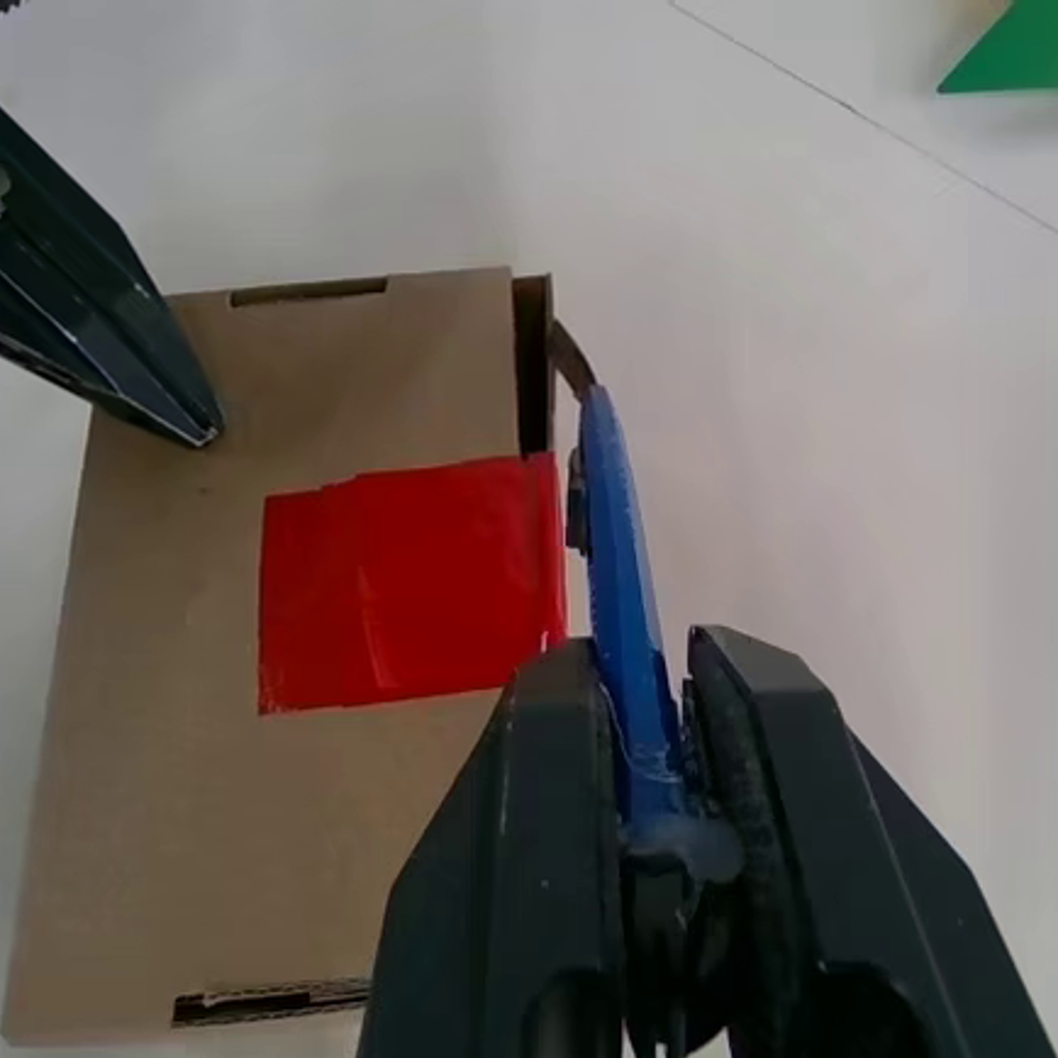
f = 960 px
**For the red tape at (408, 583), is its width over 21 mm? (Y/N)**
Y

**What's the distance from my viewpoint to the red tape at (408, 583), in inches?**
That's 6.2 in.

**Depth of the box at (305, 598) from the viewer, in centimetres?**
15.7 cm, roughly.

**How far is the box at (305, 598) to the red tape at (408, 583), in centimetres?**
My estimate is 1.7 cm.

